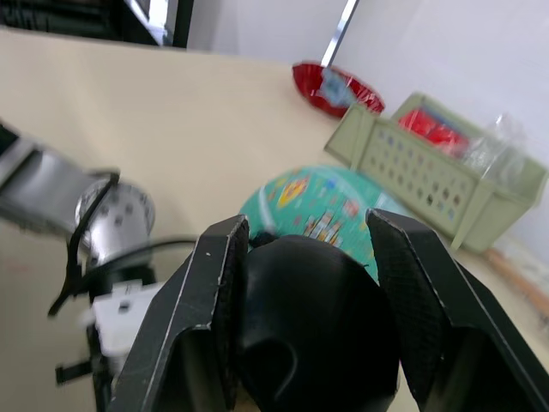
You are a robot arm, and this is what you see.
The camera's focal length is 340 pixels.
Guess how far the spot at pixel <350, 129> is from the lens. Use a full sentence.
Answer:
In this image, the depth of the spot at pixel <350, 129> is roughly 57.7 cm.
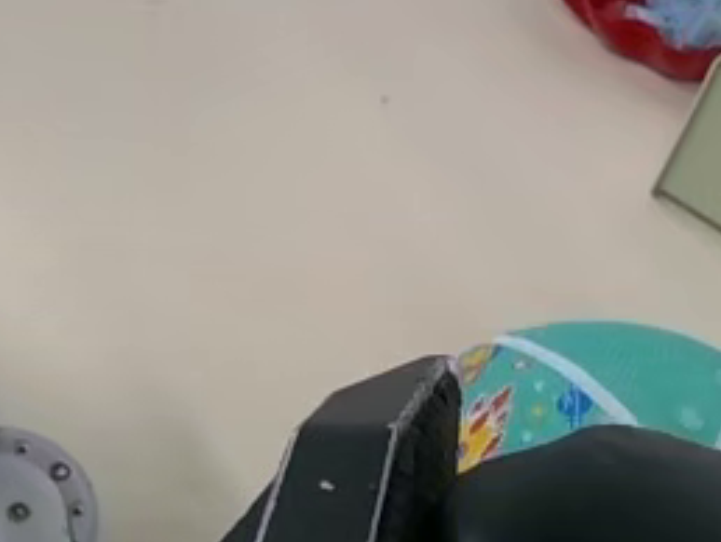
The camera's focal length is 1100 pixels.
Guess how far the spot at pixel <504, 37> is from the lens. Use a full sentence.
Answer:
In this image, the depth of the spot at pixel <504, 37> is roughly 78.1 cm.
